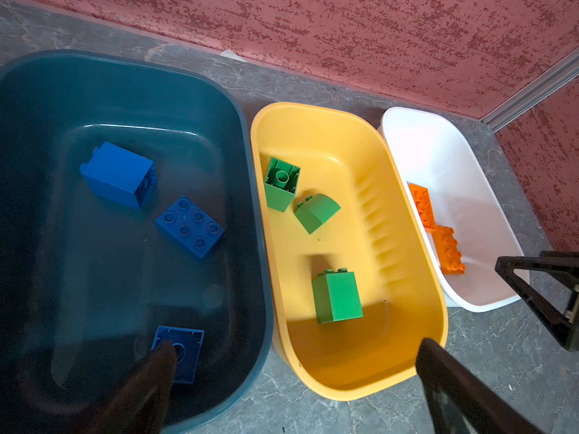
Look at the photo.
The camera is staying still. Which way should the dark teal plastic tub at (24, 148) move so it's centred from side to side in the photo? right
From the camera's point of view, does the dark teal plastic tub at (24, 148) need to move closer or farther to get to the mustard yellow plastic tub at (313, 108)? farther
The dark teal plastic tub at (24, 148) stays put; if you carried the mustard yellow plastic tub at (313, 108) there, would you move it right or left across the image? left
